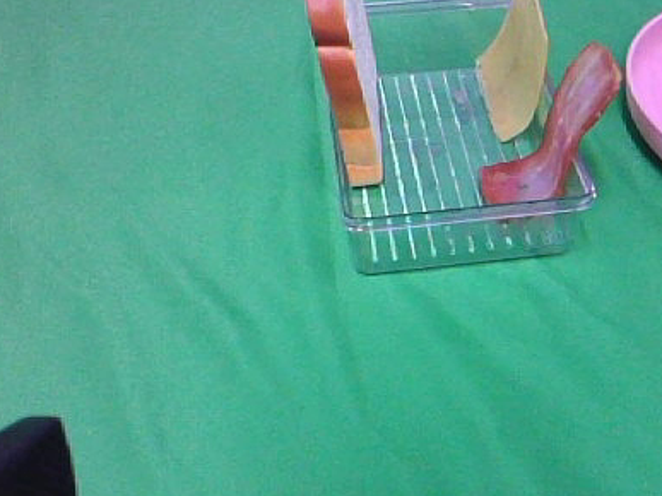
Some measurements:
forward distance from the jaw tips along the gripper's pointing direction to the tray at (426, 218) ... 31.3 centimetres
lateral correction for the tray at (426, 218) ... right
